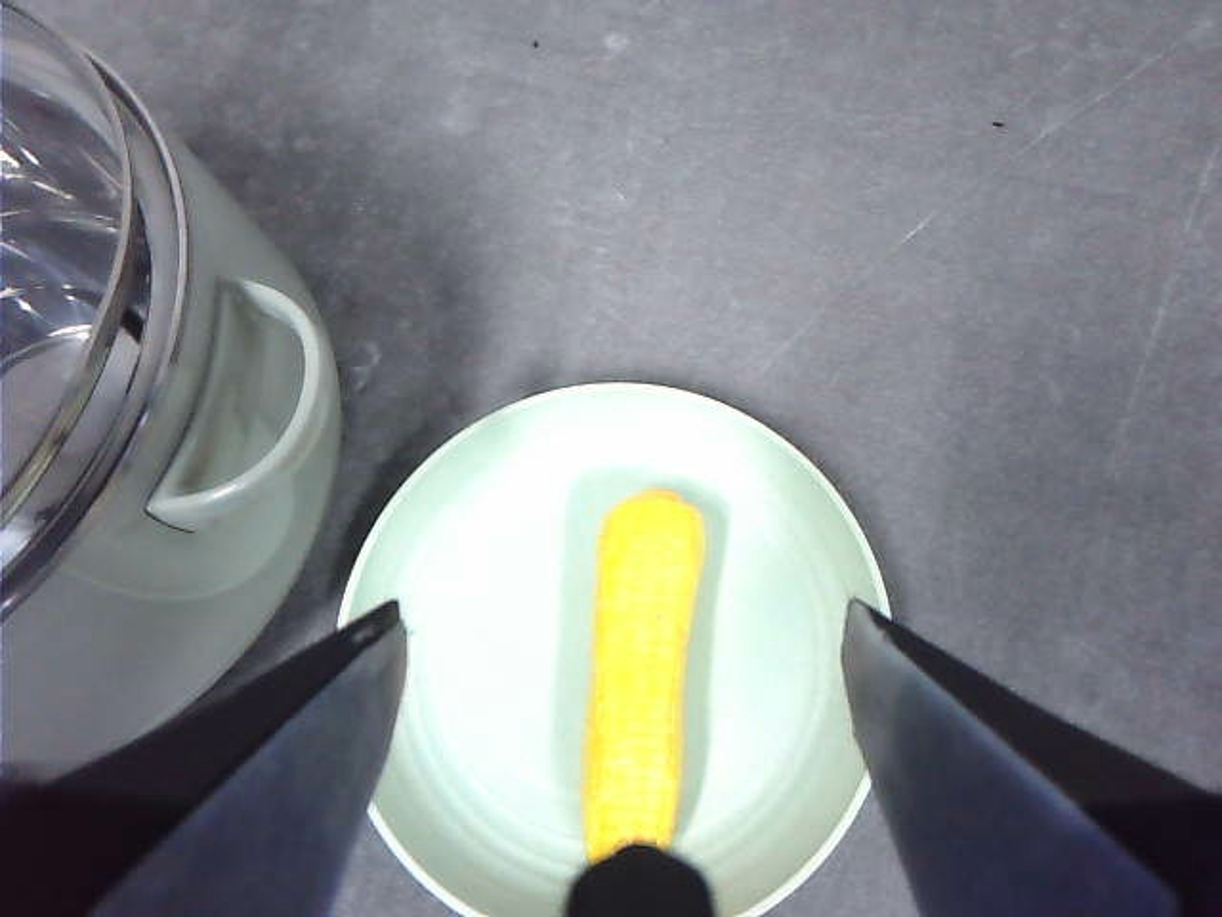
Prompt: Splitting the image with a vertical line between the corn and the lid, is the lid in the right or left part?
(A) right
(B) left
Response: (B) left

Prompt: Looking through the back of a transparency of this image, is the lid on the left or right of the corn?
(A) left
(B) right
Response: (B) right

